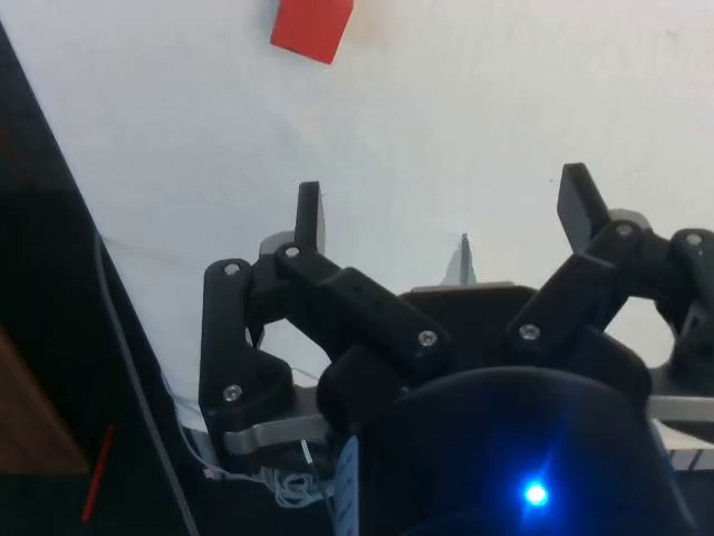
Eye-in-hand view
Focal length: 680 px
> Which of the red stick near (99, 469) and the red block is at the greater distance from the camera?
Comparing the red stick near (99, 469) with the red block, the object at greater depth is the red stick.
